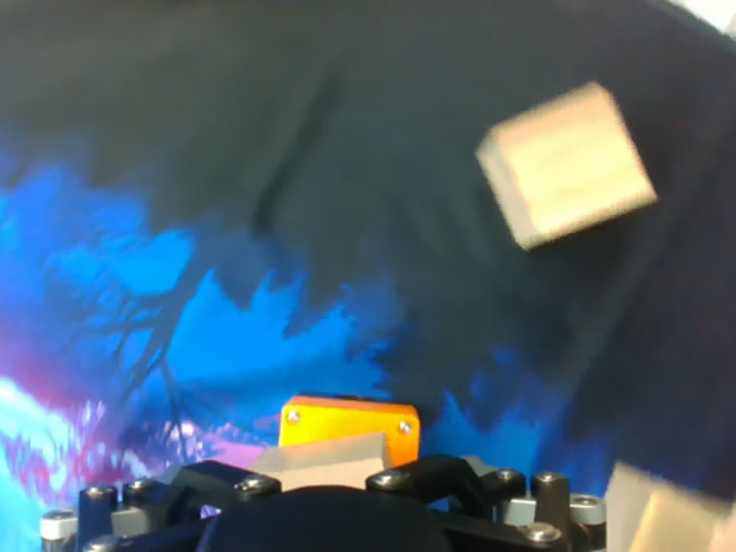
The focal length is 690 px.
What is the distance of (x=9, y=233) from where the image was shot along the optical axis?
43.2cm

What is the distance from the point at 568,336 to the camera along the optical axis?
1.380 ft

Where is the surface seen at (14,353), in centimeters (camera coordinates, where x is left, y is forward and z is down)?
(22.3, 42.9, 4.9)

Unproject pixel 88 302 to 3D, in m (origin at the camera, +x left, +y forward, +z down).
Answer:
(0.176, 0.429, 0.017)

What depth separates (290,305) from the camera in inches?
16.75

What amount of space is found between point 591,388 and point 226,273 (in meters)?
0.23

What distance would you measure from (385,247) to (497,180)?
77 mm

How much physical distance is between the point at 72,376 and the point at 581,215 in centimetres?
31.6

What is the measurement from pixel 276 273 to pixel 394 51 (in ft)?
0.51

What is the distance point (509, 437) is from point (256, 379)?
0.16 metres

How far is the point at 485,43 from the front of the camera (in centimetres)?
42.8

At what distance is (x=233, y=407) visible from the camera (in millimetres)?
424

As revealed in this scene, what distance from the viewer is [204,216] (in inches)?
16.89

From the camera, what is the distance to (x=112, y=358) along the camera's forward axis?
0.43m

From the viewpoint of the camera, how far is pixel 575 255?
0.42 metres

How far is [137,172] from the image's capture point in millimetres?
431

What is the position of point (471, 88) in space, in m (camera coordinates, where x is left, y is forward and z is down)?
(-0.063, 0.427, -0.115)

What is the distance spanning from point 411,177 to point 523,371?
13.6 centimetres
